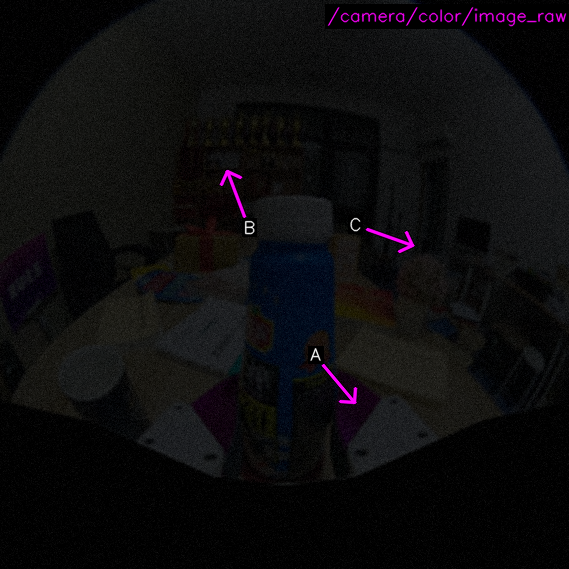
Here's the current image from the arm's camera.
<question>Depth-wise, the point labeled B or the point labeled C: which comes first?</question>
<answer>the point labeled B</answer>
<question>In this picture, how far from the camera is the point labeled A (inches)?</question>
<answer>approx. 3.8 inches</answer>
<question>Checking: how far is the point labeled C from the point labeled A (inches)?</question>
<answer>approx. 163.3 inches</answer>
